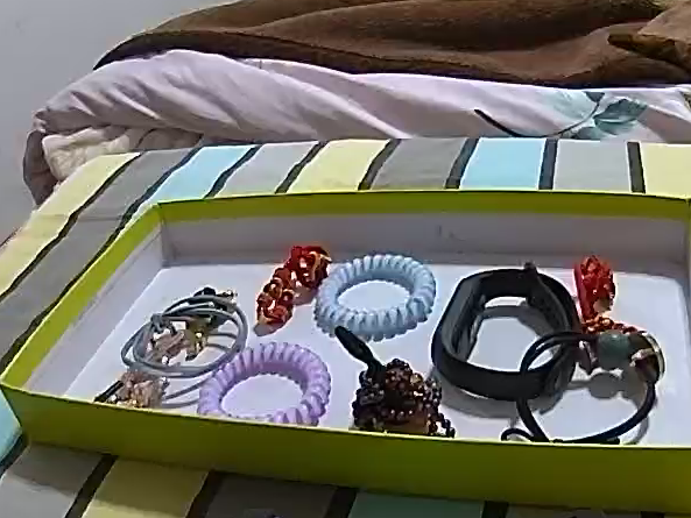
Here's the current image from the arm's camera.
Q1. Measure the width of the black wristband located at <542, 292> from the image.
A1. 54 mm

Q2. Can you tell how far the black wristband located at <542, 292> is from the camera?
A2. 288 mm

